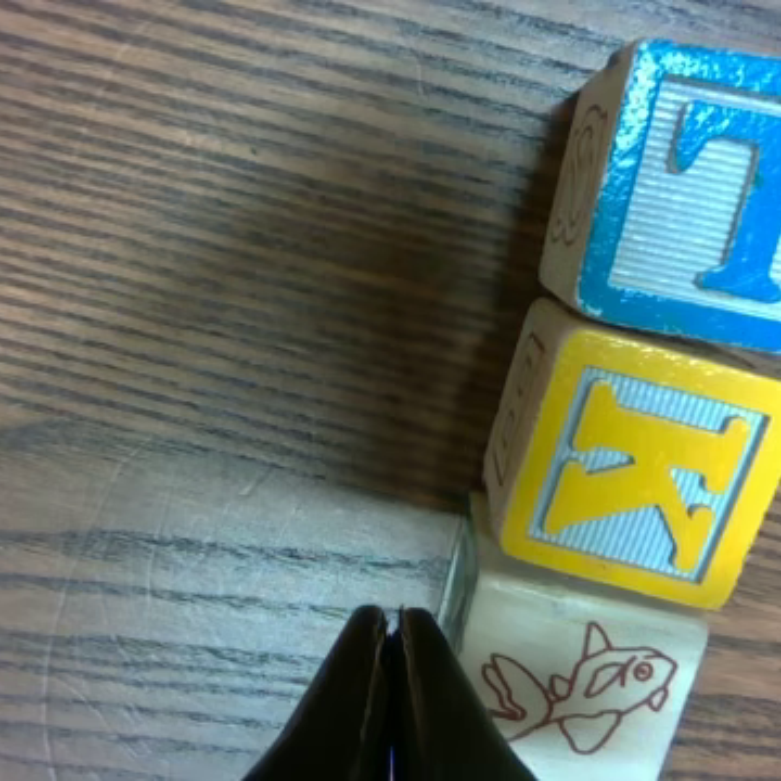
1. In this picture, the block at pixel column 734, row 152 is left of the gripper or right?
Right.
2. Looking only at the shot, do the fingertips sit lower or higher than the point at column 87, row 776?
Higher.
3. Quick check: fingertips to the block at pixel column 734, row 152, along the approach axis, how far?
0.6cm.
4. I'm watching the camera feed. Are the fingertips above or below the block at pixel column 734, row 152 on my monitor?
Below.
